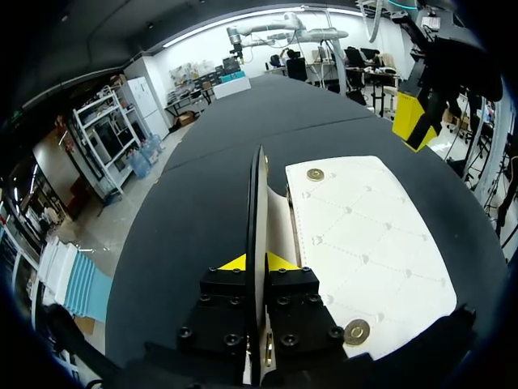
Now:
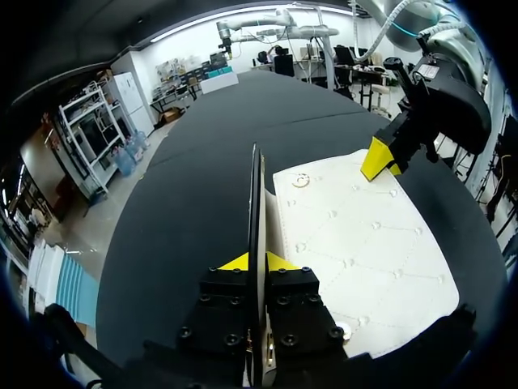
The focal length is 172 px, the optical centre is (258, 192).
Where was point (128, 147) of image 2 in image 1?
[143, 149]
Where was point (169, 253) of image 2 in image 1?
[181, 252]
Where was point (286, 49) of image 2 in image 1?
[298, 53]
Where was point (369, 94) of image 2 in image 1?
[381, 96]
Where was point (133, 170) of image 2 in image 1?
[148, 172]
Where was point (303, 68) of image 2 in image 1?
[316, 71]
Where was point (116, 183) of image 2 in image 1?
[132, 185]
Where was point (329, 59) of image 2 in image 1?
[340, 62]
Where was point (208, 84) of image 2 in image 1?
[221, 89]
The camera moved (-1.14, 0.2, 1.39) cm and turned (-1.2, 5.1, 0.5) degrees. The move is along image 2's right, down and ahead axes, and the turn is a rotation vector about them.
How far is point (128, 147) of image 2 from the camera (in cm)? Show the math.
Same point in image 1: (143, 149)
Lens distortion: too large to triangulate
Depth ≈ 234.2 cm
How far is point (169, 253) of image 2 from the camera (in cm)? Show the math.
Same point in image 1: (181, 252)
Lens distortion: too large to triangulate
Depth ≈ 20.0 cm
